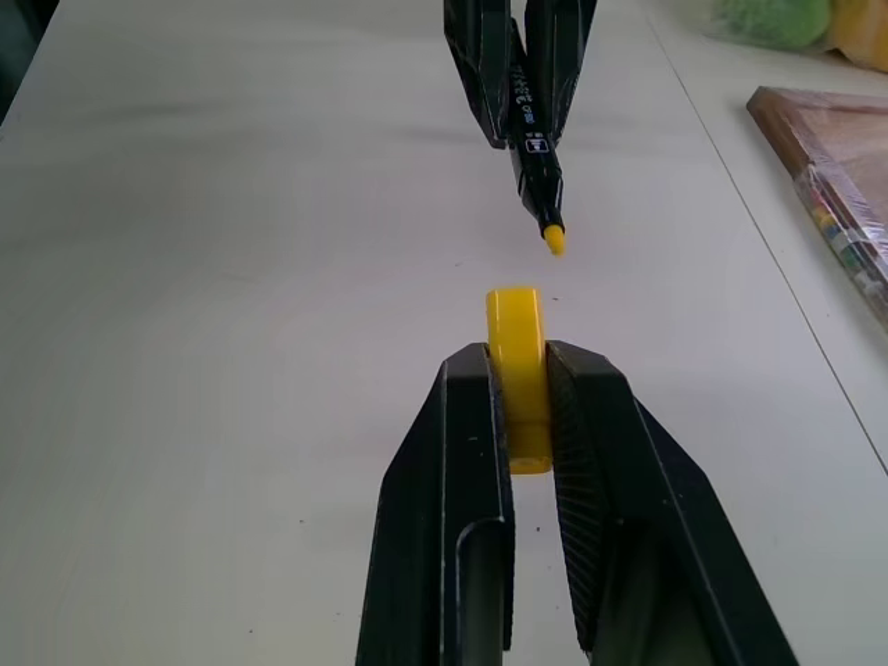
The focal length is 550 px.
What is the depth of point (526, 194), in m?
0.15
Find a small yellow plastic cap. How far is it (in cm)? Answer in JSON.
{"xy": [518, 347], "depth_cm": 9.4}
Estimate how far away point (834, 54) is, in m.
0.46
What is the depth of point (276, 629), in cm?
17.0
